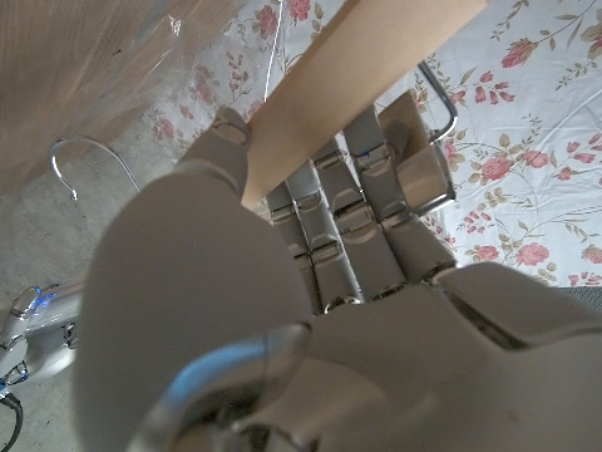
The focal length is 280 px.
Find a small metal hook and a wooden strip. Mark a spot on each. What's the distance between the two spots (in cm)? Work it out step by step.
Small metal hook: at (68, 139), depth ~ 65.5 cm
Wooden strip: at (383, 33), depth ~ 9.2 cm
Difference in the image plane ~ 58.9 cm
Depth difference = 65.5 - 9.2 = 56.3 cm
Total distance = sqrt(difference in the image plane**2 + depth difference**2) = sqrt(58.9**2 + 56.3**2) = 81.5 cm
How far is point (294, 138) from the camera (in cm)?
11.8
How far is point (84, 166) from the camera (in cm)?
93.3
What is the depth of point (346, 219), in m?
0.12
